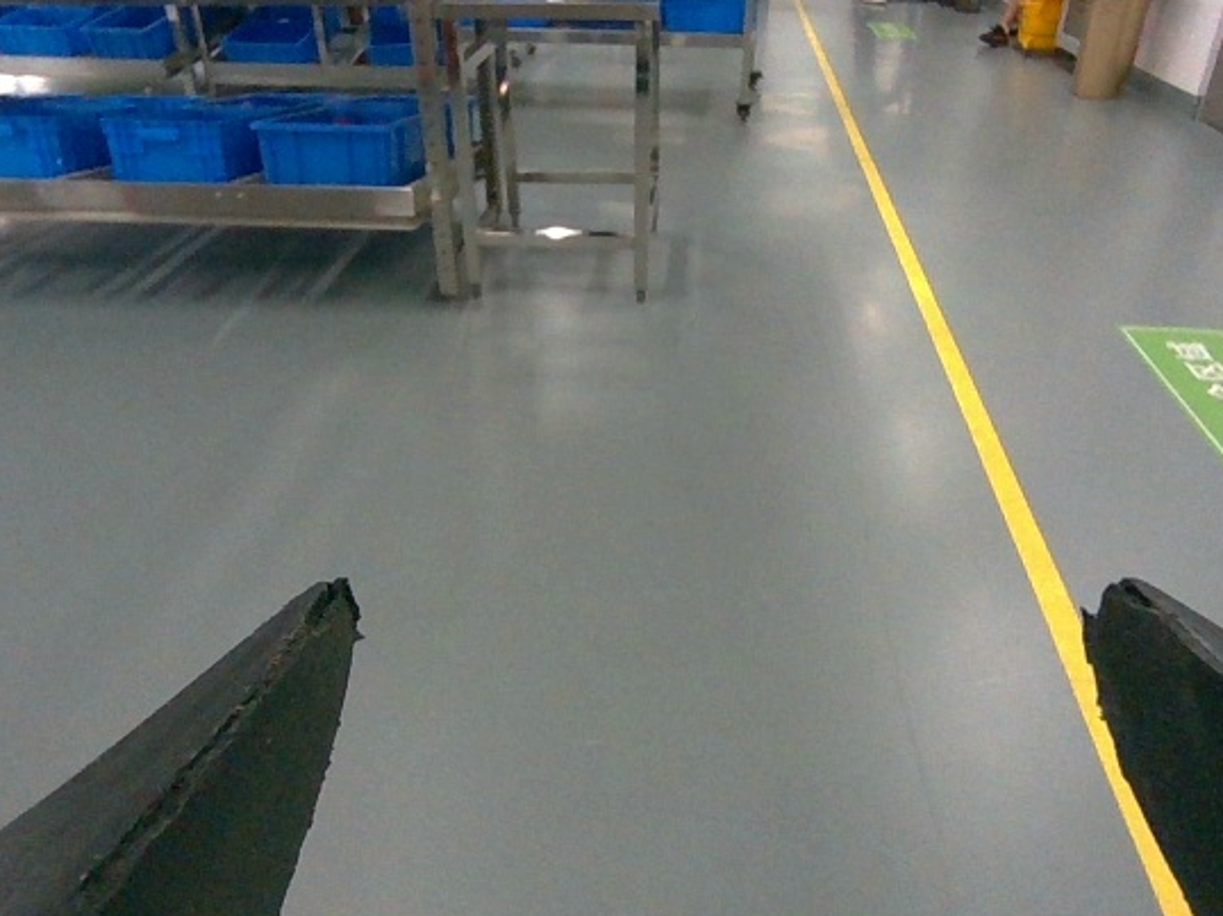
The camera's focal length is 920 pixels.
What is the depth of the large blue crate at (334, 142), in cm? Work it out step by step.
Real size ≈ 39.5 cm
Edge pixels: (260, 142), (421, 142)
Size in the image = 421 − 260 = 161 px
Depth = focal length × real size ÷ size in the image = 920 × 39.5 ÷ 161 = 225.7 cm
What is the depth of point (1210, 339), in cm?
236.9
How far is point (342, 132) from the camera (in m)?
2.228
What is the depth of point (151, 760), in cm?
7.1
